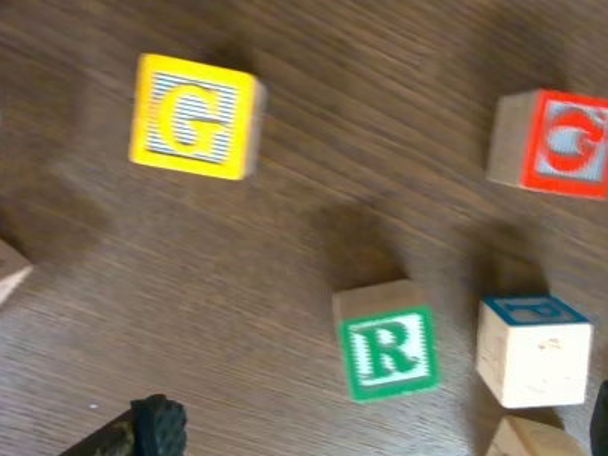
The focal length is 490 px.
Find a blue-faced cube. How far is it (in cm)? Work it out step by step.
Position in the image: (533, 331)
Opposite edges: (534, 296), (534, 405)
Apparent size = 405 - 296 = 109 px
Real size ≈ 4.0 cm
Depth = focal length * real size / apparent size = 490 * 4.0 / 109 = 18.0 cm
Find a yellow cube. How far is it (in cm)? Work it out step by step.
Position in the image: (198, 115)
Opposite edges: (187, 170), (206, 65)
Apparent size = sqrt((206 - 187)^2 + (170 - 65)^2) = 107 px
Real size ≈ 3.0 cm
Depth = focal length * real size / apparent size = 490 * 3.0 / 107 = 13.7 cm
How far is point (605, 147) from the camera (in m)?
0.152
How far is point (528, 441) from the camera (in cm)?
18.9
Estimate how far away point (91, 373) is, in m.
0.181
